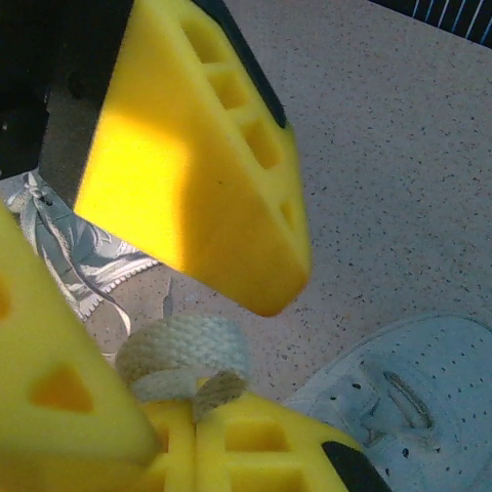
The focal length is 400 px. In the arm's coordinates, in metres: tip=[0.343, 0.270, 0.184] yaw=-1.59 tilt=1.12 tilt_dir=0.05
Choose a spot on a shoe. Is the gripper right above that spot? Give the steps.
Shoe: pixel (424, 392)
Where the gripper would land: (196, 399)
Offset right in the image ≈ 0.091 m
Offset up in the image ≈ 0.030 m
Image right, in the arm's axes = (cos(yaw), sin(yaw)) = (cos(-1.59), sin(-1.59)) = (-0.019, -1.000)
Image up, in the arm's axes = (-sin(yaw), cos(yaw)) = (1.000, -0.019)
Move = offset right * image right + offset up * image up = 0.091 * (-0.019, -1.000) + 0.030 * (1.000, -0.019) = (0.028, -0.092) m
Target = tip + move = (0.343, 0.270) + (0.028, -0.092) = (0.371, 0.178) m
Distance to move = sqrt(0.028^2 + (-0.092)^2) = 0.096 m
Lined up (within 0.02 m)? 0.096 >= 0.02, so no
